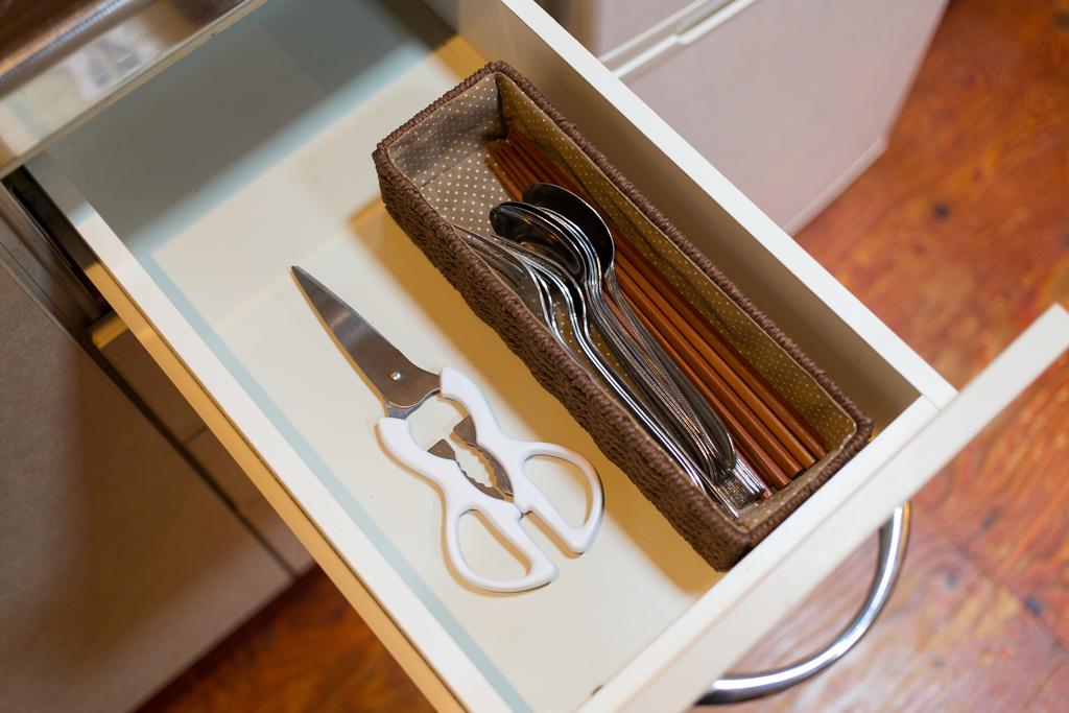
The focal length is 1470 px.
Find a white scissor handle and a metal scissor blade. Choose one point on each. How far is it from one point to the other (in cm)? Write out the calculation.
White scissor handle: at (519, 460), depth ≈ 66.0 cm
Metal scissor blade: at (370, 351), depth ≈ 68.4 cm
Difference in the image plane ≈ 8.5 cm
Depth difference = 68.4 - 66.0 = 2.4 cm
Distance = sqrt(difference in the image plane^2 + depth difference^2) = sqrt(8.5^2 + 2.4^2) = 8.8 cm
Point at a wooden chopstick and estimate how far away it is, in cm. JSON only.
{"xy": [683, 337], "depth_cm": 66.3}
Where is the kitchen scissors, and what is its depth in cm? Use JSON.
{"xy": [441, 455], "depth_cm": 66.4}
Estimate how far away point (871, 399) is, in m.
0.646
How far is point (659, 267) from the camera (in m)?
0.678
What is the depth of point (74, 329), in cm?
73.8
